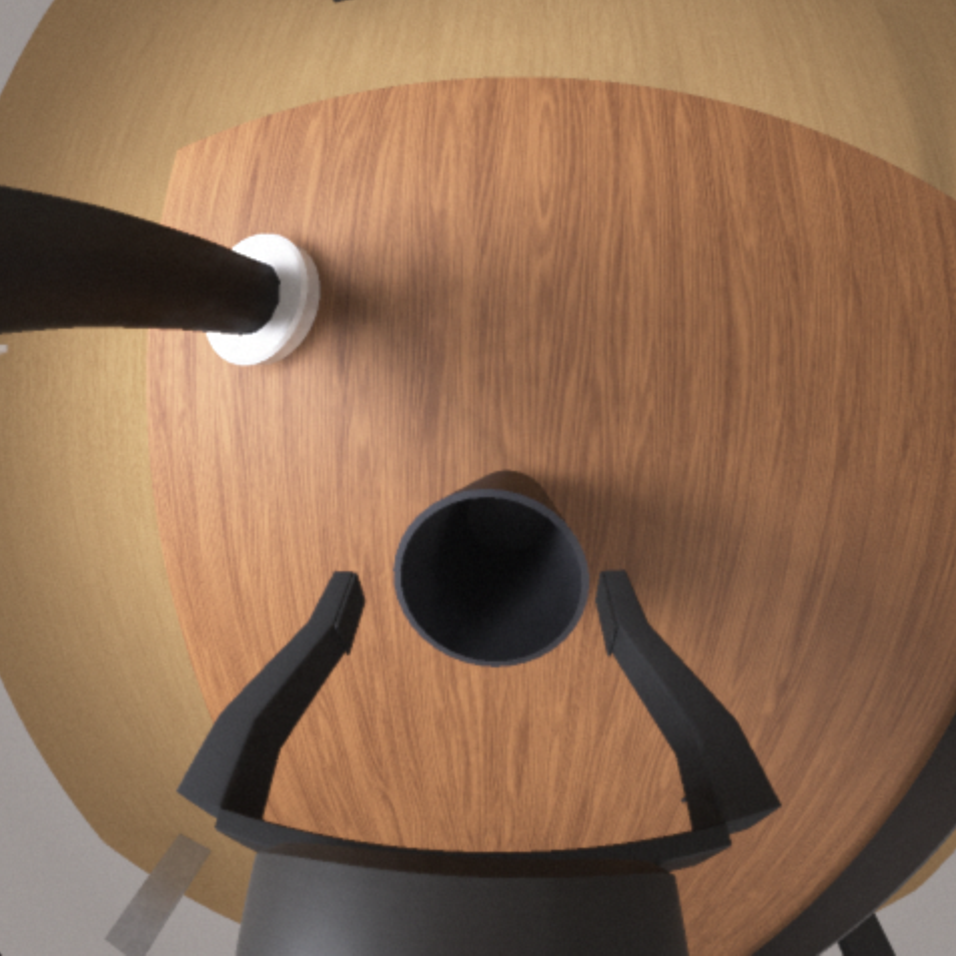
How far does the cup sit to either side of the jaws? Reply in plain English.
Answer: It comes to 0.1 cm to the right.
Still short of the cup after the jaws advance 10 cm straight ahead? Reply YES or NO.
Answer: NO
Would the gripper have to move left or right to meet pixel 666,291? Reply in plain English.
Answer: Pixel 666,291? right.
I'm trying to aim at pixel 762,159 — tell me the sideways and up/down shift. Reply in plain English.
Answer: You'd go 19.1 cm to the right and 18.6 cm up.
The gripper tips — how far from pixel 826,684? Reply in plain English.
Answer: My estimate: 35.6 cm.
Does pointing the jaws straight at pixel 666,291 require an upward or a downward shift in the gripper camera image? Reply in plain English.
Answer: Shift up, then it points at pixel 666,291.
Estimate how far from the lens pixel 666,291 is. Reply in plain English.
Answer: Close to 24.1 cm.
